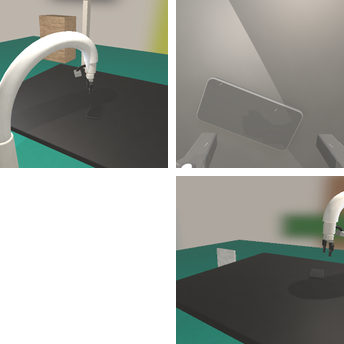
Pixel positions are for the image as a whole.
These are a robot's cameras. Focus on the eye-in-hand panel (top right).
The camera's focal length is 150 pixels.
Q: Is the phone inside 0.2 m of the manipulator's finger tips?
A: Yes.
